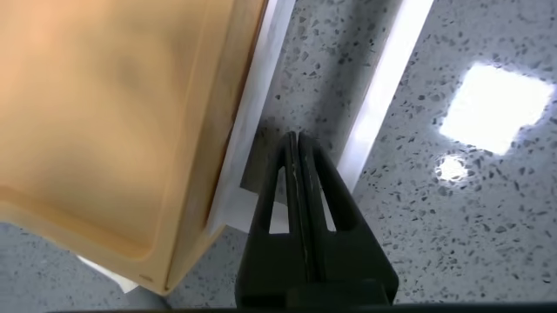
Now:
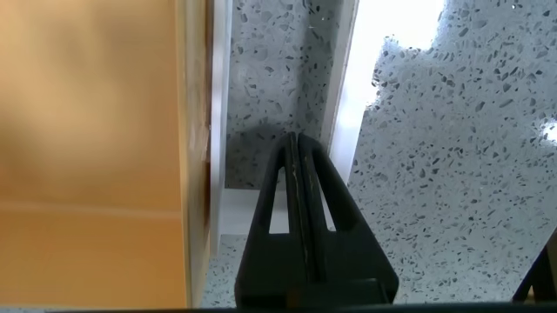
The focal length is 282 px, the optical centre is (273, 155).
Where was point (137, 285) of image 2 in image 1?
out of view
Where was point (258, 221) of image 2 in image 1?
on the gripper
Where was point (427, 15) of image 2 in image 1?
out of view
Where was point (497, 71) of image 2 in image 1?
out of view
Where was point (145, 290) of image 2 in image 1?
out of view
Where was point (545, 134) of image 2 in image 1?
out of view
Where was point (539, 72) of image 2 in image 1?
out of view
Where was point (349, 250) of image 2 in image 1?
on the gripper
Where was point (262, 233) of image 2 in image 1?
on the gripper
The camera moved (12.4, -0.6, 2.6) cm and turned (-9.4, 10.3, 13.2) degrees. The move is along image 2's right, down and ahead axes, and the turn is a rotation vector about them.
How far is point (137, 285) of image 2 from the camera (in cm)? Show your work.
Same point in image 1: out of view, so can't triangulate
Estimated depth ≈ 14.1 cm
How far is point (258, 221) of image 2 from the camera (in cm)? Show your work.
Same point in image 1: it moves with the camera, so can't triangulate
Estimated depth ≈ 8.8 cm
